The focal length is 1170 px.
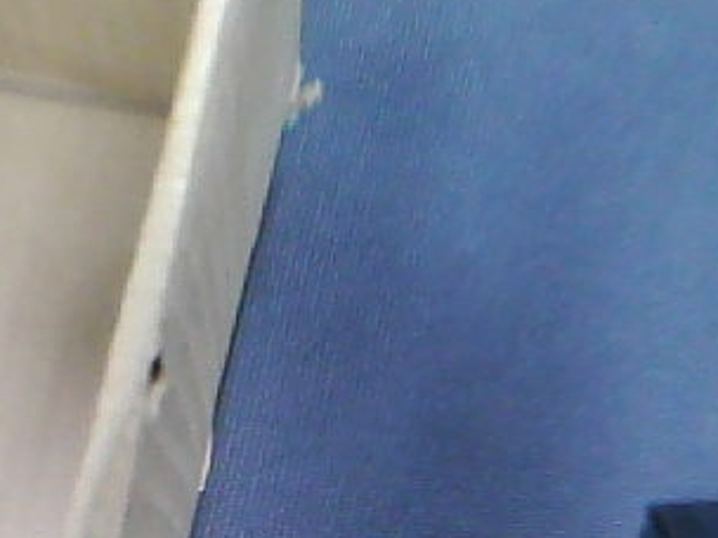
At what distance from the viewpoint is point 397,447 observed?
34.7 centimetres

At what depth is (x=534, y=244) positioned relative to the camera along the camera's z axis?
0.368 m

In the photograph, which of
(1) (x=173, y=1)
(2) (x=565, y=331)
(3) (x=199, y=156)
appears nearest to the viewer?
(3) (x=199, y=156)

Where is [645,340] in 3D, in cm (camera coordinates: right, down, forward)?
(8.5, 2.2, 36.2)

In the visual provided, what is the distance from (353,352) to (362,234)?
3.8 cm

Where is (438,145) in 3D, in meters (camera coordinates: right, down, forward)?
(0.025, -0.039, 0.373)

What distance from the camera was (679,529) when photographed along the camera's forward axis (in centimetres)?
10.9

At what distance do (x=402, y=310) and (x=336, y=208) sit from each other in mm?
38

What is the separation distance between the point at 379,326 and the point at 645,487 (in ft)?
0.291

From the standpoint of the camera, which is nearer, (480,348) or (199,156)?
(199,156)

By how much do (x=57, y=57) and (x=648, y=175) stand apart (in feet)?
0.604

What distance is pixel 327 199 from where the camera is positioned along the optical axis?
14.41 inches

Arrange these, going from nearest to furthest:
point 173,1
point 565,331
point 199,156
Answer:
point 199,156
point 173,1
point 565,331

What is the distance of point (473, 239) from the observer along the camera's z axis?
1.203 ft

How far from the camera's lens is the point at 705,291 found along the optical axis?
1.206 feet

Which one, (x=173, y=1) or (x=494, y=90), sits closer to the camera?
(x=173, y=1)

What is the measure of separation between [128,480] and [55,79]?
9.50 inches

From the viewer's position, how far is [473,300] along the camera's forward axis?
1.186ft

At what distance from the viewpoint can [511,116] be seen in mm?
378

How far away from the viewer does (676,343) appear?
1.189 feet

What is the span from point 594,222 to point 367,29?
0.095m

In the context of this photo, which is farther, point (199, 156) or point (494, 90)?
point (494, 90)

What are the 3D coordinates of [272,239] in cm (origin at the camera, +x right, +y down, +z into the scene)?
(-2.7, -0.9, 36.0)
